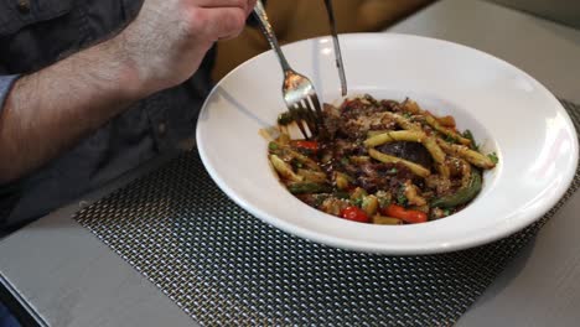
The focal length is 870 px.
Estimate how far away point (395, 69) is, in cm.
74.9
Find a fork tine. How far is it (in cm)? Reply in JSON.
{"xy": [317, 113], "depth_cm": 70.7}
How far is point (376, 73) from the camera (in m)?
0.749
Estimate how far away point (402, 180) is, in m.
0.652
